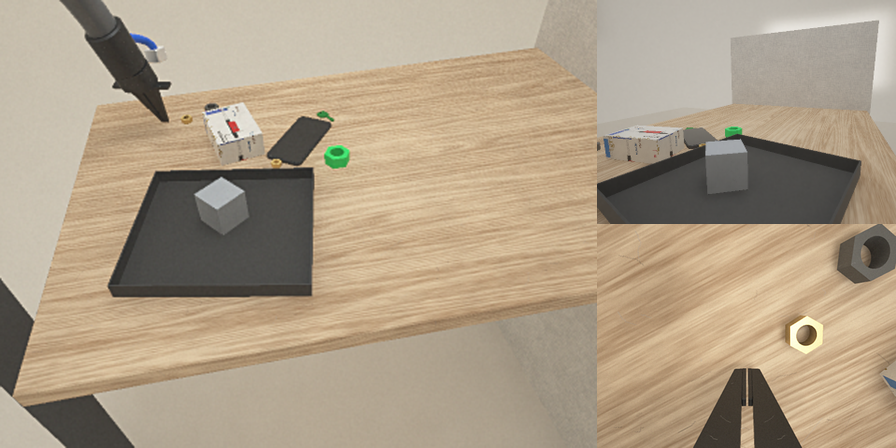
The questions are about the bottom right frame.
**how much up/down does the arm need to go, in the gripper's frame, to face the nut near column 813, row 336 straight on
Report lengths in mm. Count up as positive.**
+17

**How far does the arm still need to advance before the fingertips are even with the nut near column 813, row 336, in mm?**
12

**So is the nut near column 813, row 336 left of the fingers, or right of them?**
right

